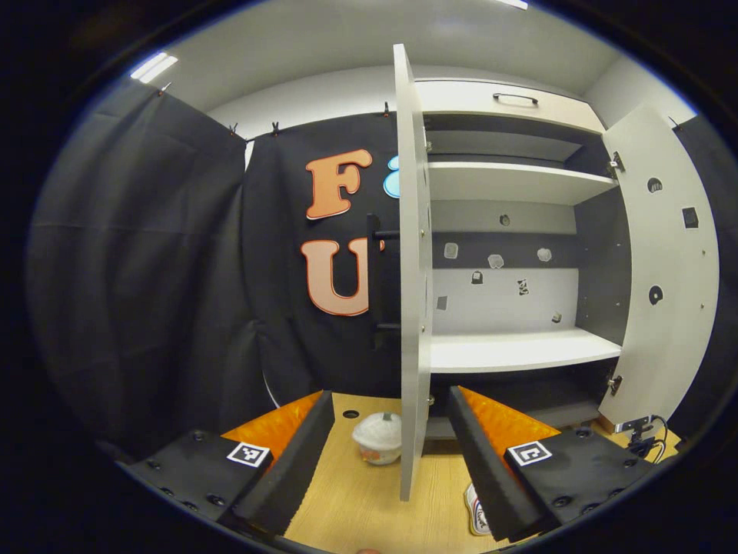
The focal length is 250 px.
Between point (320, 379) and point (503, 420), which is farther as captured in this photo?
point (320, 379)

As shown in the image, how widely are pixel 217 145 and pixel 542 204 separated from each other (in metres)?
1.305

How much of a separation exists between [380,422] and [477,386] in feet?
1.078

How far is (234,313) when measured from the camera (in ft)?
2.764

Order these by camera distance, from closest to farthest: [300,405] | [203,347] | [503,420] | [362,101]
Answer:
[503,420]
[300,405]
[203,347]
[362,101]

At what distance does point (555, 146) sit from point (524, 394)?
2.772ft

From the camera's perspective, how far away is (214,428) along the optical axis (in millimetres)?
596

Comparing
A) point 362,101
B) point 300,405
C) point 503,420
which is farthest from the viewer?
point 362,101

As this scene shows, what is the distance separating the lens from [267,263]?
0.897 meters

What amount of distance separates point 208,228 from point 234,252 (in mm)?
160

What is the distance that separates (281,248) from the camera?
909 mm

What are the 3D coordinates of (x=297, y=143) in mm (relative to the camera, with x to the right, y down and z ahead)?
(-322, -649, 885)

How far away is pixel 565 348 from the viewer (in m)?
0.417

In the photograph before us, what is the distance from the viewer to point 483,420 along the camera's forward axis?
9.3 centimetres

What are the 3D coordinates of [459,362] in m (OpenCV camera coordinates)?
(0.182, 0.199, 0.452)

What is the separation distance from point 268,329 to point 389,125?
1027mm

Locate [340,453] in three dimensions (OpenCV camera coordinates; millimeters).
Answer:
(-93, 534, 494)

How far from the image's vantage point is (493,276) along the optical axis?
0.660 metres

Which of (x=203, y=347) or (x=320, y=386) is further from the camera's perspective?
(x=320, y=386)

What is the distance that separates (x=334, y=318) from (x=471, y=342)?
1.606ft

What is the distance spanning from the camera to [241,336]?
2.738 ft

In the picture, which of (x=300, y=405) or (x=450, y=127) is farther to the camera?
(x=450, y=127)

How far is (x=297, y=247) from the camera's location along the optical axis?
35.00 inches
